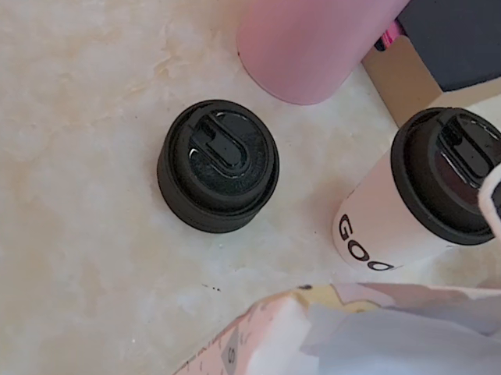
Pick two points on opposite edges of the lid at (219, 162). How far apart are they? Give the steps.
Physical span ≈ 9.1 cm
Opposite edges: (190, 225), (245, 108)
Span in pixels = √((245 − 190)² + (225 − 108)²) = 129 px
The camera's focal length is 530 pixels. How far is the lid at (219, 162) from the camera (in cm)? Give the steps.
Distance = focal length × physical span ÷ span in pixels = 530 × 9.1 ÷ 129 = 37.4 cm
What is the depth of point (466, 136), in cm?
33.3
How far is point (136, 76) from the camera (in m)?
0.43
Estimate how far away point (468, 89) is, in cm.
45.6
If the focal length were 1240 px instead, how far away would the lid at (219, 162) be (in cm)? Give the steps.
Distance = focal length × physical span ÷ span in pixels = 1240 × 9.1 ÷ 129 = 87.5 cm
